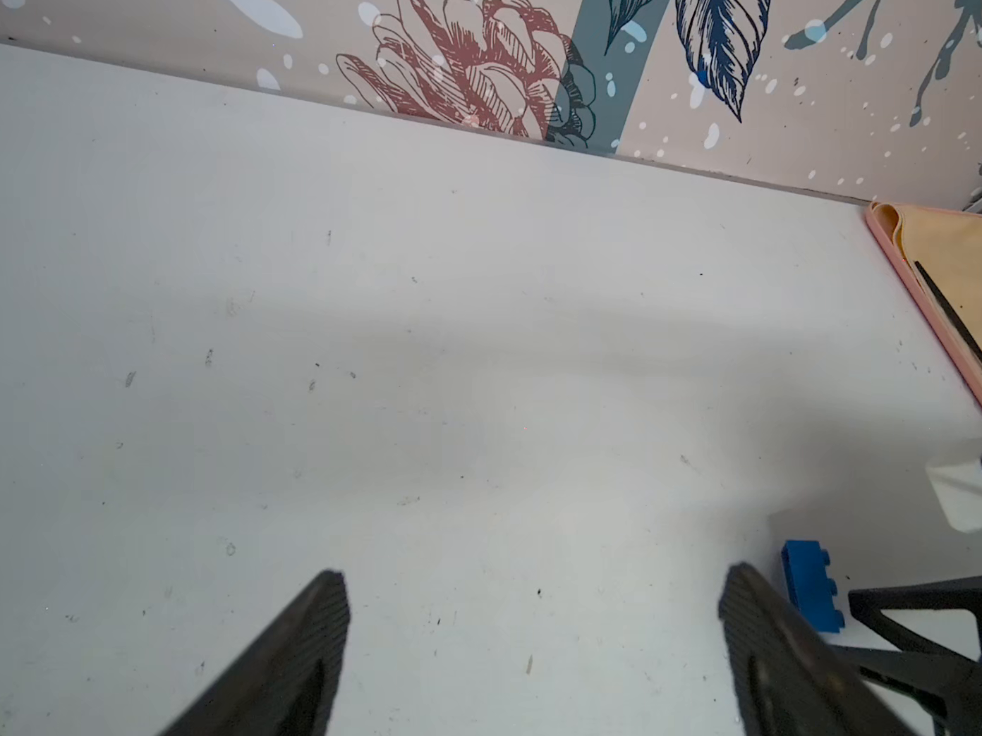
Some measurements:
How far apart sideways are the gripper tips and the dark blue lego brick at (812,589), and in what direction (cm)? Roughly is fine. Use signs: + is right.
18

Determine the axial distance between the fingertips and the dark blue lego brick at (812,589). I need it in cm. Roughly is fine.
13

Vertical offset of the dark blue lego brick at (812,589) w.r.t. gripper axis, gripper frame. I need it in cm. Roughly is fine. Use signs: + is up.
-19

